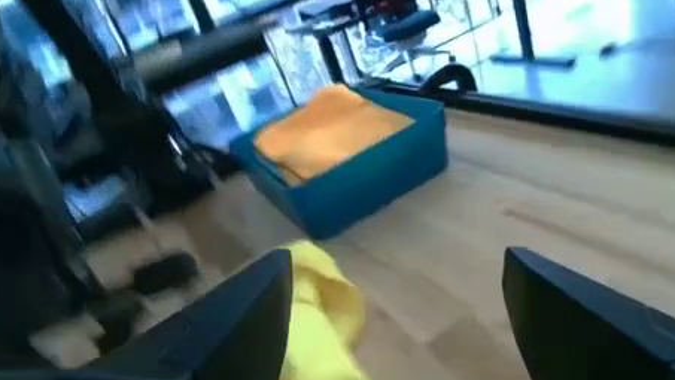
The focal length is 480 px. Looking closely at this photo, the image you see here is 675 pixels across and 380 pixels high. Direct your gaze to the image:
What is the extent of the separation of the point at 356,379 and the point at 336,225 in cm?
19.4

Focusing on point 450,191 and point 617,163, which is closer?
point 617,163

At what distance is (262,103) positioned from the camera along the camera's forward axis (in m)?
3.583

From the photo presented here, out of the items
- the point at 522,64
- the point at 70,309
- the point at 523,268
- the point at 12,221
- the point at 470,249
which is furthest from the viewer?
the point at 522,64

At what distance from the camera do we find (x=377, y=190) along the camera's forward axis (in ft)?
1.551

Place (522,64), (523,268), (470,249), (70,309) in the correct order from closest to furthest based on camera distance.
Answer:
(523,268) < (70,309) < (470,249) < (522,64)

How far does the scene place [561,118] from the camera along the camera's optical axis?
500 mm

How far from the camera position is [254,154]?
0.629 meters

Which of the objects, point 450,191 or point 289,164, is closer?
point 450,191

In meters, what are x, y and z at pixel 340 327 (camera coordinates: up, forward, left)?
(-0.098, 0.345, -0.003)

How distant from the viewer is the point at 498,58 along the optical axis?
3.679 metres

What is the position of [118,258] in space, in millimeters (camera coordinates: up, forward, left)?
(-83, 595, 265)

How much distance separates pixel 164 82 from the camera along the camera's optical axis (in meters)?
1.125

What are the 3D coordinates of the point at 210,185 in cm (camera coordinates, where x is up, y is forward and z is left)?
(0.7, 71.7, 18.5)

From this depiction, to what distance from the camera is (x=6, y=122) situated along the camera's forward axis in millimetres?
279

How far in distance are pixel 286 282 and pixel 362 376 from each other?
224 mm

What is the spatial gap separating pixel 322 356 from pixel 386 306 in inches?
2.76

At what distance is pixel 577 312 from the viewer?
7.5 cm

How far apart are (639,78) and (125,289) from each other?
2942mm

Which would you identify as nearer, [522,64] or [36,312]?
[36,312]

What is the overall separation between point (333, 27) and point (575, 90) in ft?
4.707

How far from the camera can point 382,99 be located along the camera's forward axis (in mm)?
617

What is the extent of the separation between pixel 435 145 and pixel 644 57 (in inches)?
116.25
